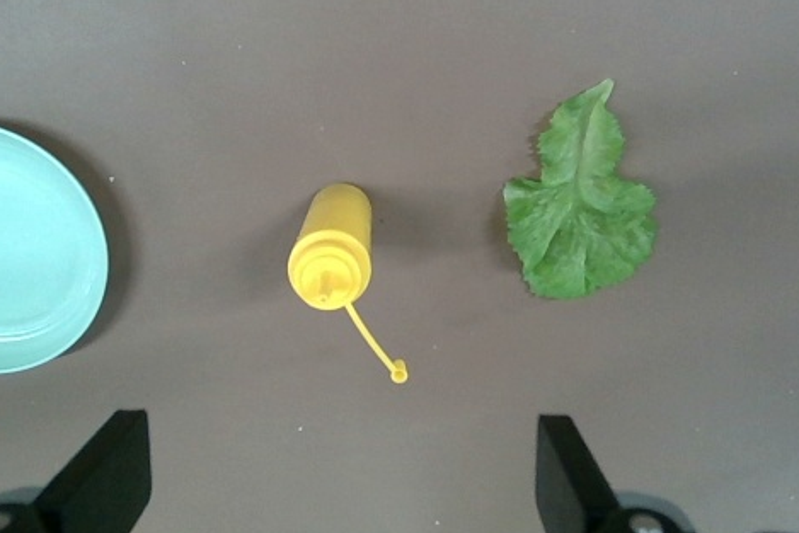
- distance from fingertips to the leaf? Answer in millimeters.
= 380
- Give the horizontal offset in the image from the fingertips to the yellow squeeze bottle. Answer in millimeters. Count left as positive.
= +22
